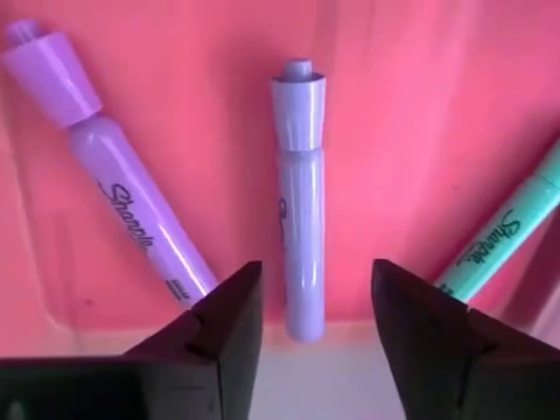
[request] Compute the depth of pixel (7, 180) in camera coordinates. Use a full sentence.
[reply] The distance between the lens and pixel (7, 180) is 13.3 cm.
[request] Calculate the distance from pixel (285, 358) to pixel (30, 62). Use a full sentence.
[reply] The distance separating pixel (285, 358) and pixel (30, 62) is roughly 17.3 cm.
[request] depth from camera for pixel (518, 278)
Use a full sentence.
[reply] The camera is separated from pixel (518, 278) by 20.2 cm.
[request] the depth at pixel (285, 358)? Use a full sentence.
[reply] The depth at pixel (285, 358) is 20.4 cm.
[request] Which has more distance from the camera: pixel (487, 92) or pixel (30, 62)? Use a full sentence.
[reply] Checking pixel (30, 62) against pixel (487, 92), the farther from the camera turns out to be pixel (487, 92).
